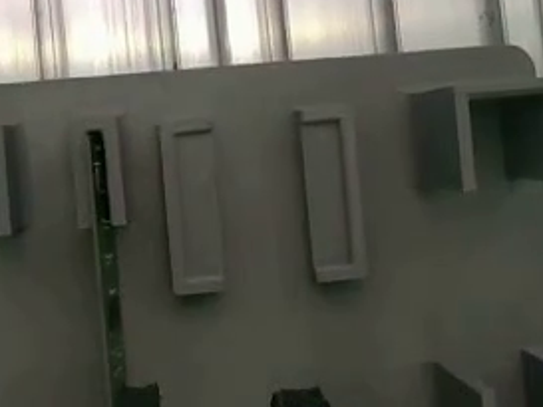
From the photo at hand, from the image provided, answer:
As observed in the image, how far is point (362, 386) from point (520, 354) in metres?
0.056

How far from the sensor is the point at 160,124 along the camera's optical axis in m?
0.258

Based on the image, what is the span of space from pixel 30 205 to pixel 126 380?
0.068 m

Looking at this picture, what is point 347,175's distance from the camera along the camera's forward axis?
26.8cm

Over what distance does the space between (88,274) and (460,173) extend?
0.125m

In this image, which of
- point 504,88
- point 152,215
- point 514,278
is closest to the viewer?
point 504,88

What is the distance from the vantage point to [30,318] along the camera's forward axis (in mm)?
265

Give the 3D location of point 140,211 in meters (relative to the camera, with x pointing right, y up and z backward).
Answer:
(-0.045, -0.003, -0.266)

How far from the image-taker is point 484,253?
289 millimetres

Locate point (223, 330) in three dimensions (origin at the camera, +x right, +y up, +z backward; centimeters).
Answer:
(-1.7, -4.3, -27.5)

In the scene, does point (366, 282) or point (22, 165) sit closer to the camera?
point (22, 165)

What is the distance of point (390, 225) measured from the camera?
0.283 metres

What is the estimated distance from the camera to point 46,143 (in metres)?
0.260

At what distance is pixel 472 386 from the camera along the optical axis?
0.850ft

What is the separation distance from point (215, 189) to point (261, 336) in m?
0.054

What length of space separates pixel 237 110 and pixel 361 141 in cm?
4.4

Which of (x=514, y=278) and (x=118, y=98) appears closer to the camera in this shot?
(x=118, y=98)

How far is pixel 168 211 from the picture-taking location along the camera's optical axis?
0.259m

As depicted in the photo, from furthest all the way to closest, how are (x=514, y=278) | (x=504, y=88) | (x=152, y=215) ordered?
(x=514, y=278) → (x=152, y=215) → (x=504, y=88)

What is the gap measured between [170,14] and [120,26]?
0.018m

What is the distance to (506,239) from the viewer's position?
291mm

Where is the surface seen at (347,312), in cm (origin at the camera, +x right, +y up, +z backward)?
(2.5, -3.7, -28.2)
